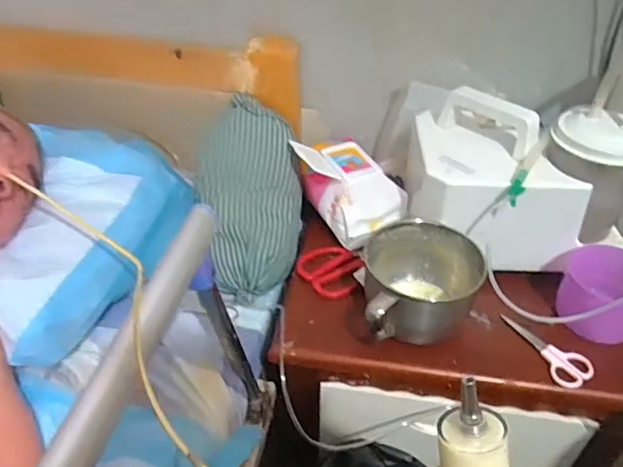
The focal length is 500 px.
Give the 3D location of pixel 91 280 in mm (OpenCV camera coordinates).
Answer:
(-248, 54, 584)

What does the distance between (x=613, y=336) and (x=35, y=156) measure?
73.0 cm

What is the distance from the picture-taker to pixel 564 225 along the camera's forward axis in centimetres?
62.6

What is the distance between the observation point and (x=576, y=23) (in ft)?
2.135

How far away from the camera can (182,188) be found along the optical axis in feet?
2.580

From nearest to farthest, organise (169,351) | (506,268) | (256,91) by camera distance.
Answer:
(169,351) → (506,268) → (256,91)

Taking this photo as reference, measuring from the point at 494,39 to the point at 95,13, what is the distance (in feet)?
1.952

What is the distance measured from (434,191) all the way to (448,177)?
0.025m

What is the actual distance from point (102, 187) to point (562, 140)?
603 millimetres

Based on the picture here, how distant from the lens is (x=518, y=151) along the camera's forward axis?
2.017 ft

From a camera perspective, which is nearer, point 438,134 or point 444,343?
point 444,343

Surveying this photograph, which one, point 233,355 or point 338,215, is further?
point 338,215

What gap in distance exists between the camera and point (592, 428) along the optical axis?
0.586m

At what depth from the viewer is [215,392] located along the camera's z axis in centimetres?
61.3

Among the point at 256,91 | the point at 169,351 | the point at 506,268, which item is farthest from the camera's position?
the point at 256,91

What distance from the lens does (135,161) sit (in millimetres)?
748

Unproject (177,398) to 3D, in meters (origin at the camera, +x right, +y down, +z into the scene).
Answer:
(-0.152, 0.189, 0.583)

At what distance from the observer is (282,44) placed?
73.8 centimetres

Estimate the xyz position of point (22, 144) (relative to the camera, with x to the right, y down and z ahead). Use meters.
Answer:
(-0.347, -0.108, 0.624)

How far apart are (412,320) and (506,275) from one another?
7.39 inches

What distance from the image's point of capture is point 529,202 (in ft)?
2.104

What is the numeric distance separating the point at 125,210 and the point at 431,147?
0.411 metres

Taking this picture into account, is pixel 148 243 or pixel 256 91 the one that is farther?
pixel 256 91
